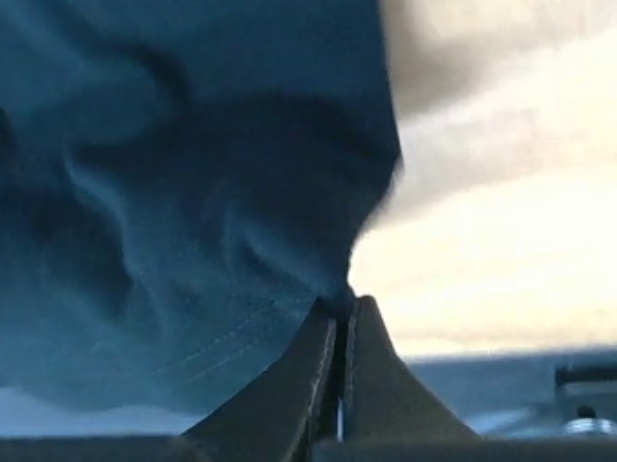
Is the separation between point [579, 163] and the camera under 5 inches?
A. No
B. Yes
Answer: A. No
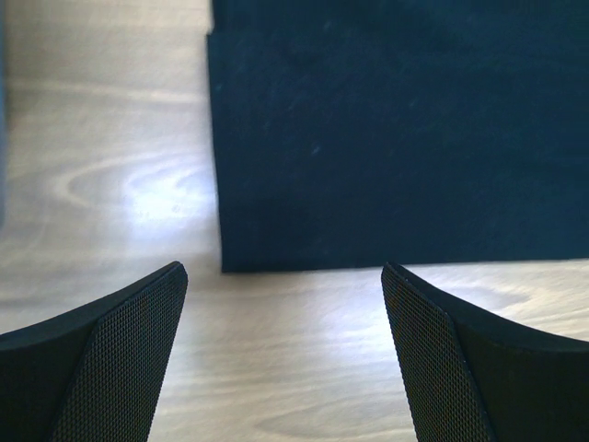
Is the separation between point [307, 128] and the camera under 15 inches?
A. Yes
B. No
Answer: A. Yes
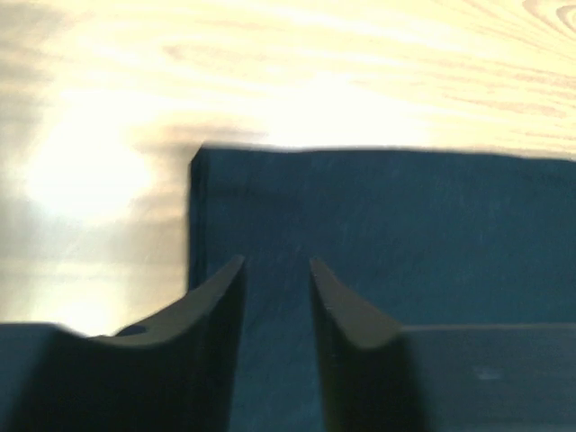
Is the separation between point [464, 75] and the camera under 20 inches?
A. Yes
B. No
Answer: A. Yes
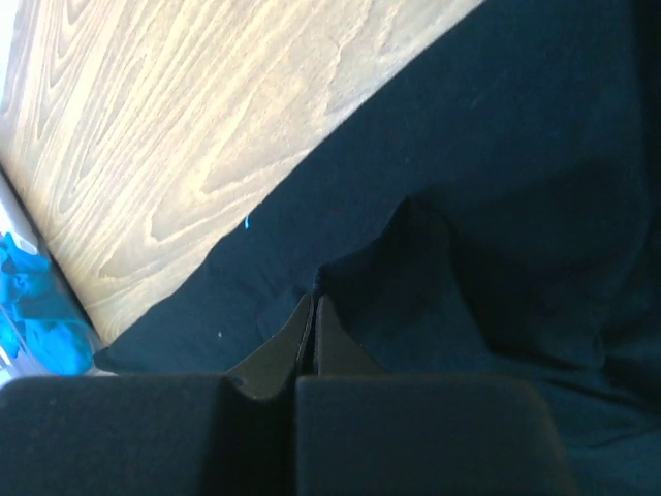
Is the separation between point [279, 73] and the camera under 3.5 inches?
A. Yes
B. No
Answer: B. No
